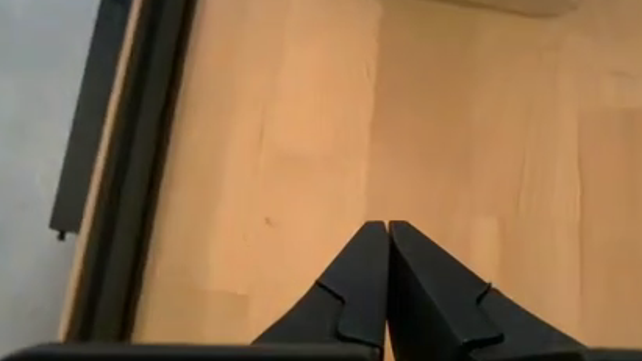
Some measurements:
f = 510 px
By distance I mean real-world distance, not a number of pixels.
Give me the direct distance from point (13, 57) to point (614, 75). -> roughly 1403 millimetres
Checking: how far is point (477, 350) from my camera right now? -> roughly 57 millimetres
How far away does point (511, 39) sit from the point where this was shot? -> roughly 233 millimetres
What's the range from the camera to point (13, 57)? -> roughly 1267 millimetres
